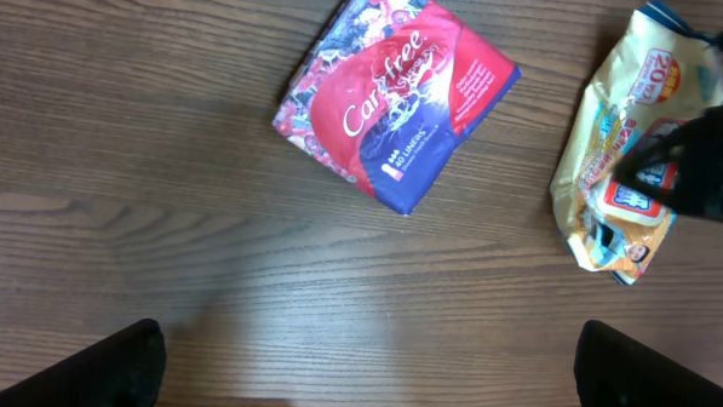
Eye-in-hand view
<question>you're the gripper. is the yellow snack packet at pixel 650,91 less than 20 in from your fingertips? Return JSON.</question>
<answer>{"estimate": true}</answer>
